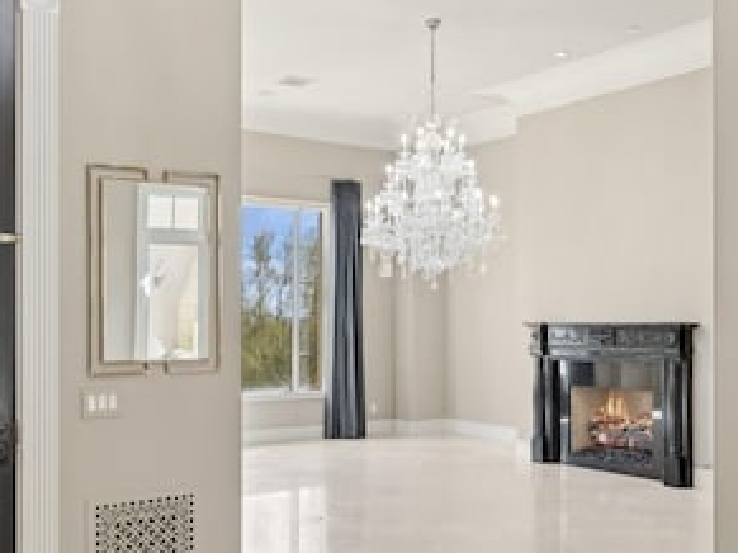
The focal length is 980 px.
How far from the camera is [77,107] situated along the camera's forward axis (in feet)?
13.1

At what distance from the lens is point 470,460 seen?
9.80m

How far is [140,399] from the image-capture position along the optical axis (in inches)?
163

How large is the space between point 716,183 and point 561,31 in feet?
12.1

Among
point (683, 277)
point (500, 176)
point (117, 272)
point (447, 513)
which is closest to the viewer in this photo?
point (117, 272)

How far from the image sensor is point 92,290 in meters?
4.03

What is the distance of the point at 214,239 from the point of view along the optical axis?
4.35m

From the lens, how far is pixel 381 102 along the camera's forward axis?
10.4 m

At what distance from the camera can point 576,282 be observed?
966 centimetres

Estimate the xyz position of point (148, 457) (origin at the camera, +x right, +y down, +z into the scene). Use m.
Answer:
(-0.94, 0.77, 4.13)

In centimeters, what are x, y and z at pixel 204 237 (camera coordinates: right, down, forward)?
(-73, -17, 433)

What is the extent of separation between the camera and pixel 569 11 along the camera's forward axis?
722 centimetres

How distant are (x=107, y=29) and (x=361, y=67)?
506 cm

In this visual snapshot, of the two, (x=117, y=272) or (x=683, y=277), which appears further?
(x=683, y=277)

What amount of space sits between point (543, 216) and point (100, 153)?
21.7 ft

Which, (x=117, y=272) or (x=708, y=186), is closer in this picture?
(x=117, y=272)

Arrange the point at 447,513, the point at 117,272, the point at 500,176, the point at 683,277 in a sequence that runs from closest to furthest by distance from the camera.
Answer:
the point at 117,272 < the point at 447,513 < the point at 683,277 < the point at 500,176

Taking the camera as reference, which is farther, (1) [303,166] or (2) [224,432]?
(1) [303,166]

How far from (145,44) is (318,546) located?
3388 mm

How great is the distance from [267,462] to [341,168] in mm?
3773

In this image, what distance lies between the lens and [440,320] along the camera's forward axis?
12082 millimetres

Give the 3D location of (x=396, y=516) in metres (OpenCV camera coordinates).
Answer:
(0.20, 1.75, 7.09)

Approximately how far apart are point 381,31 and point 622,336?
350 centimetres
